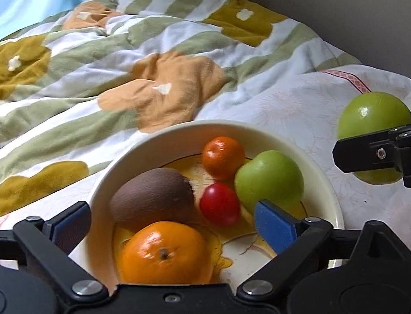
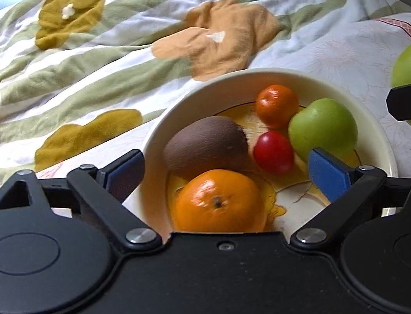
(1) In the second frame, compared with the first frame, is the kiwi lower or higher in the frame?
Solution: higher
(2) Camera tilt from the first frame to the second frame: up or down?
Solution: down
